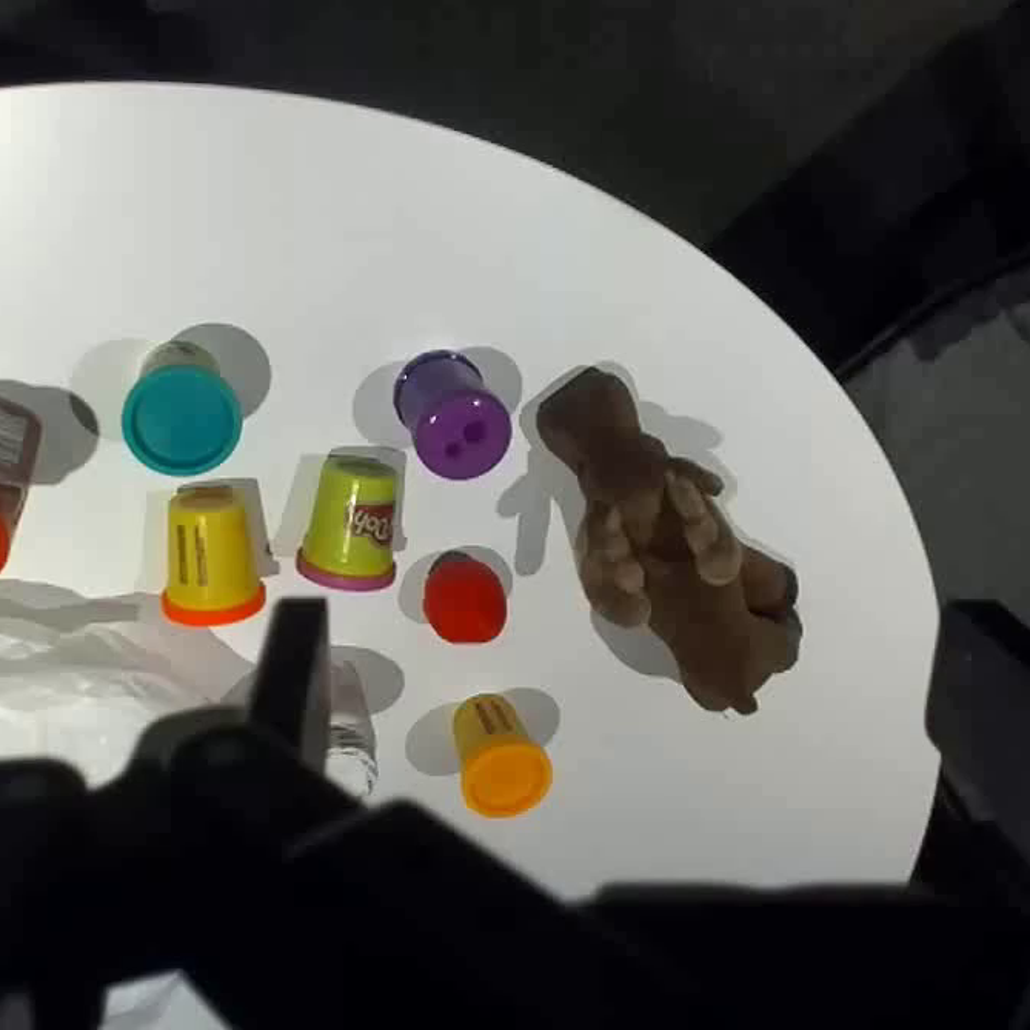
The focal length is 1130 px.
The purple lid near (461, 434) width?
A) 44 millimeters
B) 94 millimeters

A)

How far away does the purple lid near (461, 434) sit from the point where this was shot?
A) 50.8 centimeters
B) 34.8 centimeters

A)

